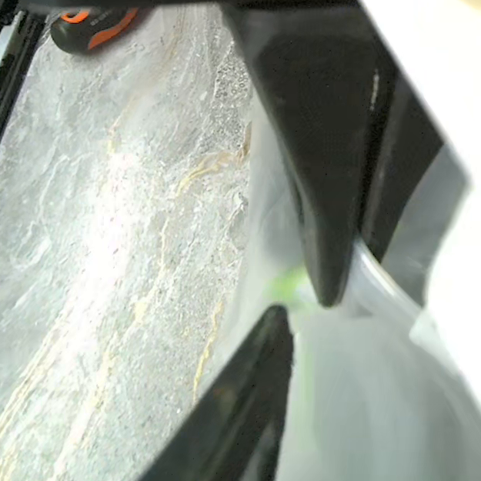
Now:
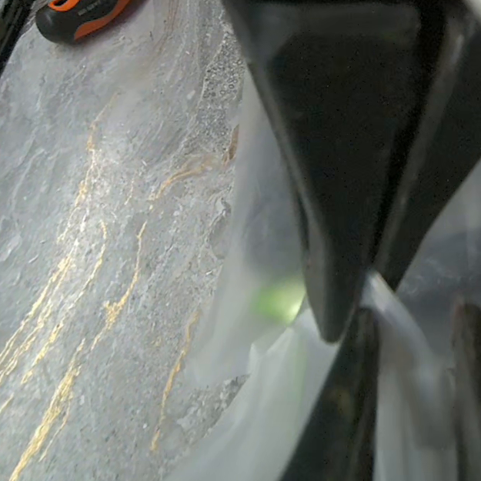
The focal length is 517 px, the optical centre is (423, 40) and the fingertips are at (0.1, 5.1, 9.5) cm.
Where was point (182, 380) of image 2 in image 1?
[211, 366]
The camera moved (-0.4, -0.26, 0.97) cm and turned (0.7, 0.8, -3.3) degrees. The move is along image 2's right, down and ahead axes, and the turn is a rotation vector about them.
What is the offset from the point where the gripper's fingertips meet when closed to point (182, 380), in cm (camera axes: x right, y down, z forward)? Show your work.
In image 1: (211, 366)
Lens distortion: small
With the camera's turn undone = (211, 366) rotated by (-0.7, -0.8, 3.3) degrees = (182, 364)
Disparity in y = 364 - 380 = -16 px
Pixels from centre = 364 - 40 = 324 px
Depth = (focal length * move down - pixels from centre * move ahead) / disparity = (517 * (-0.26) - 324 * 0.97) / (-16) = (-134.42 - 314.28) / (-16) = -448.7 / (-16) = 28.0 cm
Right of the camera ~ -13.1 cm
Down from the camera ~ 17.2 cm
Offset = (right, down, depth) - fingertips = (-13.1, 17.2, 28.0) - (0.1, 5.1, 9.5) = (-13.2, 12.1, 18.5) cm
Between the fingers? no
